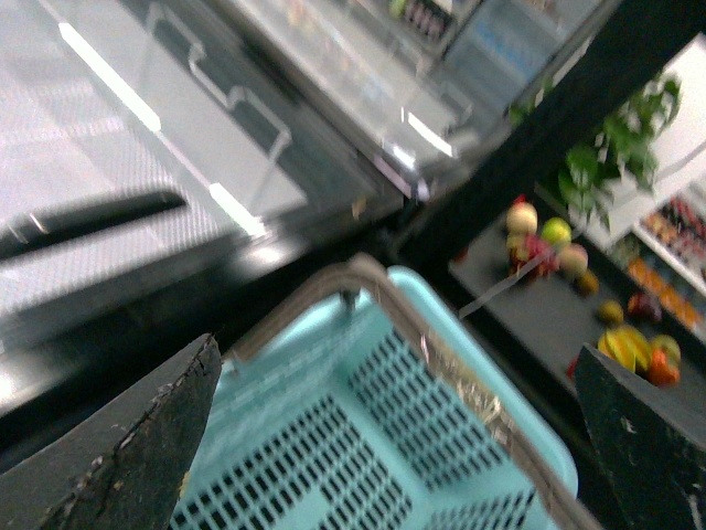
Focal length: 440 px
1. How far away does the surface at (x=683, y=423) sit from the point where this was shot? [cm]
7.4 cm
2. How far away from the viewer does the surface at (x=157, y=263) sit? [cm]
38.0 cm
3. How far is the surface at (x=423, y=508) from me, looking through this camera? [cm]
53.5 cm
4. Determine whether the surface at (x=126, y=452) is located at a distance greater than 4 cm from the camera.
yes
